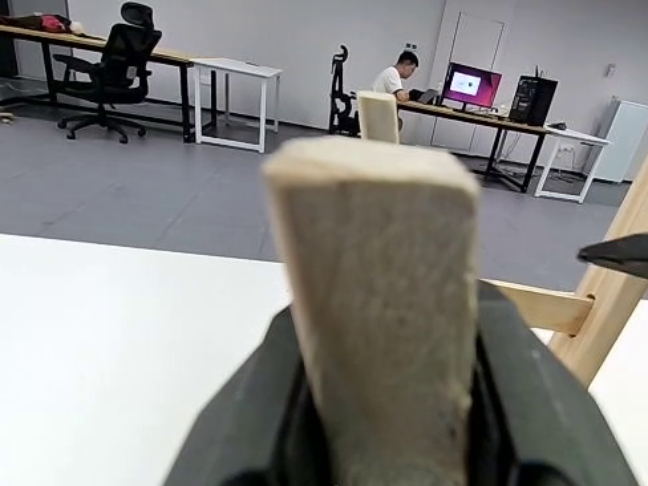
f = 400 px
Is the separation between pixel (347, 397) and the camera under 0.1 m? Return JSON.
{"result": true}

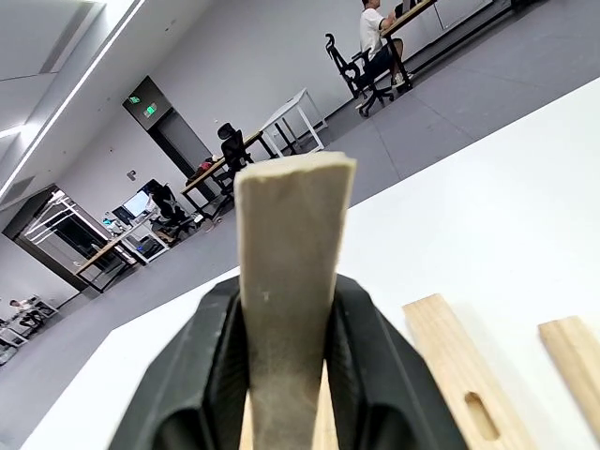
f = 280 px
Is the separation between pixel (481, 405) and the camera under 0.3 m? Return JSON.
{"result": true}

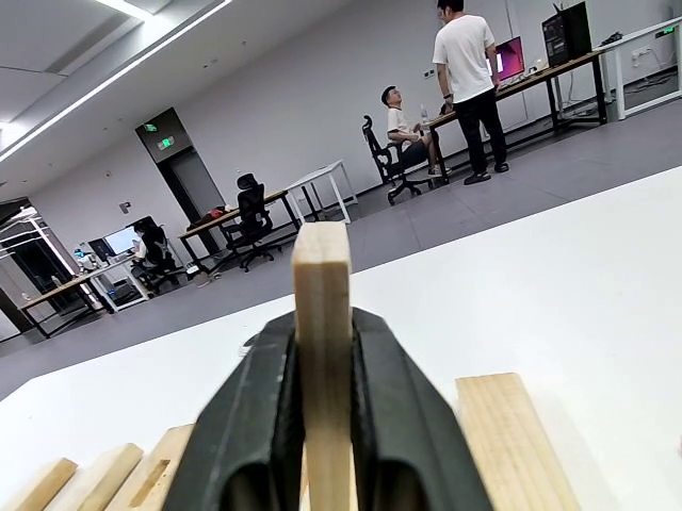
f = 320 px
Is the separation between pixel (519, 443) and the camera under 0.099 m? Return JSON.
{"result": false}

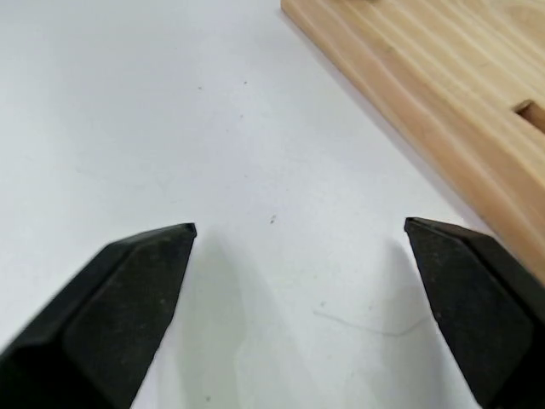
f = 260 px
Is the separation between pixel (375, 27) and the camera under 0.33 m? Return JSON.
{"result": true}

